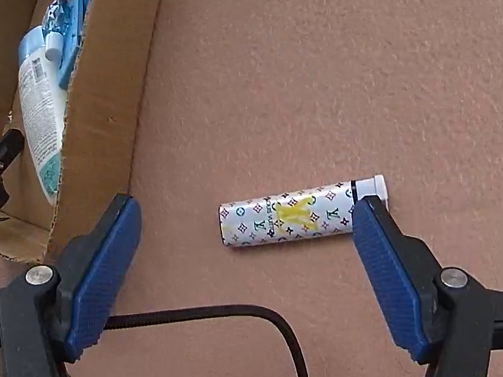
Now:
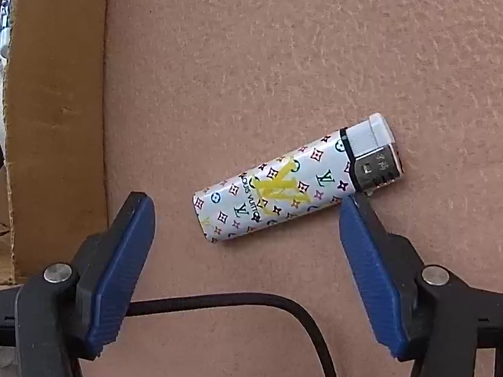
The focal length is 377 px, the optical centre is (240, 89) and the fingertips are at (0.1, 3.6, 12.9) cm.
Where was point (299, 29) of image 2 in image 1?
[323, 92]
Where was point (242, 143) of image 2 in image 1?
[265, 173]
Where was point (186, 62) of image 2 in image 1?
[223, 100]
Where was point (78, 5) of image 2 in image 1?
[133, 31]
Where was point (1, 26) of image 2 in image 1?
[46, 28]
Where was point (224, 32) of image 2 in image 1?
[261, 83]
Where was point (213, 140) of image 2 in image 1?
[240, 167]
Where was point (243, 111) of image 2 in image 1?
[268, 148]
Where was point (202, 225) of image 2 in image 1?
[223, 231]
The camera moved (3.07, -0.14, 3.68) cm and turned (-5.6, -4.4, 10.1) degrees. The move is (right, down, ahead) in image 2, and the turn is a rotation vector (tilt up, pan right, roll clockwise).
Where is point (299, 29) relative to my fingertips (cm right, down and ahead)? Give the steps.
Same point in image 1: (323, 92)
Lens distortion: small
Corrected for the turn = (323, 92) rotated by (5.6, 4.4, -10.1) degrees = (350, 37)
Disparity in x = 350 − 299 = 51 px
Pixels from centre = 350 − 240 = 110 px
Depth = (focal length × move right − pixels from centre × move ahead) ÷ disparity = (377 × 3.07 − 110 × 3.68) ÷ 51 = (1157.39 − 404.8) ÷ 51 = 752.59 ÷ 51 = 14.8 cm
Right of the camera = (x − centre x) × depth ÷ focal length = (299 − 240) × 14.8 ÷ 377 = 2.3 cm
Down from the camera = (y − centre y) × depth ÷ focal length = (29 − 89) × 14.8 ÷ 377 = -2.4 cm
From the fingertips = (right, down, depth) − fingertips = (2.3, -2.4, 14.8) − (0.1, 3.6, 12.9) = (2.2, -6.0, 1.9) cm
Between the fingers? no
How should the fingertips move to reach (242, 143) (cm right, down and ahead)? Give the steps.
Same point in image 1: (265, 173)
Lens distortion: small
Corrected for the turn = (265, 173) rotated by (5.6, 4.4, -10.1) degrees = (305, 128)
Disparity in x = 305 − 242 = 63 px
Pixels from centre = 305 − 240 = 65 px
Depth = (focal length × move right − pixels from centre × move ahead) ÷ disparity = (377 × 3.07 − 65 × 3.68) ÷ 63 = (1157.39 − 239.2) ÷ 63 = 918.19 ÷ 63 = 14.6 cm
Right of the camera = (x − centre x) × depth ÷ focal length = (242 − 240) × 14.6 ÷ 377 = 0.1 cm
Down from the camera = (y − centre y) × depth ÷ focal length = (143 − 89) × 14.6 ÷ 377 = 2.1 cm
From the fingertips = (right, down, depth) − fingertips = (0.1, 2.1, 14.6) − (0.1, 3.6, 12.9) = (0.0, -1.5, 1.7) cm
Between the fingers? no
